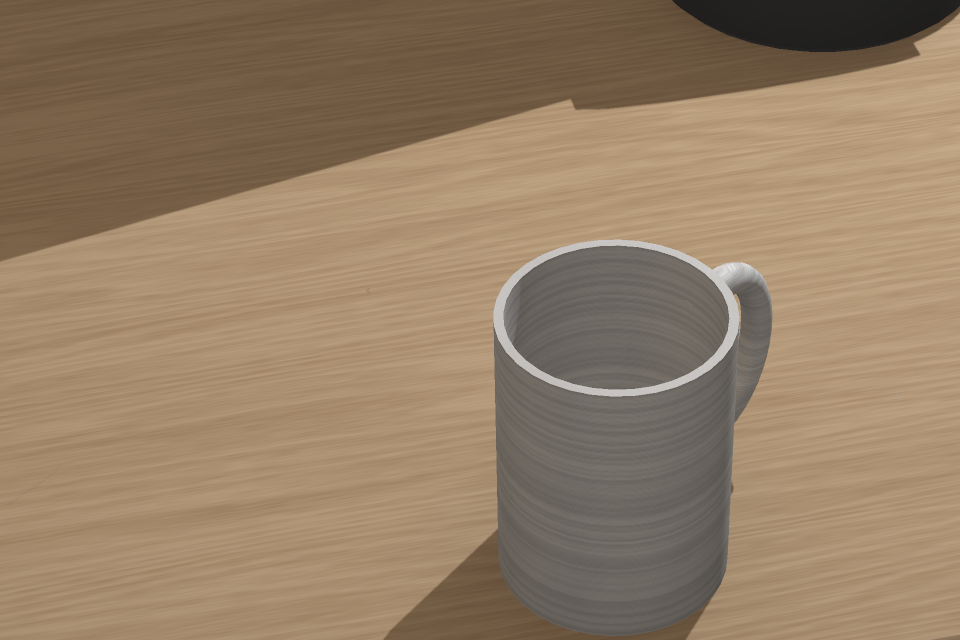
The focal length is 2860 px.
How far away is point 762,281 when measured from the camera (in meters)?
0.895

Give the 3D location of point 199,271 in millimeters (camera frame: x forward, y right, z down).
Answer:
(1024, -100, -17)

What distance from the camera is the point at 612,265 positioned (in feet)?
2.879

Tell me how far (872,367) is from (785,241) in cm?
7.4

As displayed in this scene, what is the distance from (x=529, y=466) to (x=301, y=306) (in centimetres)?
18.1

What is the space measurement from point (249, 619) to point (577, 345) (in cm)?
13.3

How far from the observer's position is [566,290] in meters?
0.880

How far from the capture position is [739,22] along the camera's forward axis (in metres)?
1.121

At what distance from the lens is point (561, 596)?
87.7 centimetres

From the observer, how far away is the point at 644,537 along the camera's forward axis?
2.808 ft

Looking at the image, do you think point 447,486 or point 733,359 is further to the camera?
point 447,486

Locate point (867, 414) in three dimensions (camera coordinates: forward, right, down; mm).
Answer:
(958, 130, 32)

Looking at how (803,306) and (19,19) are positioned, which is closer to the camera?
(803,306)

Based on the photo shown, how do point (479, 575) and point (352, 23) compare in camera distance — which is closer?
point (479, 575)

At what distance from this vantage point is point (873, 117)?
108.9 centimetres

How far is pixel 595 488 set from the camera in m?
0.843

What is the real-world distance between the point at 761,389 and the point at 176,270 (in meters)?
0.216
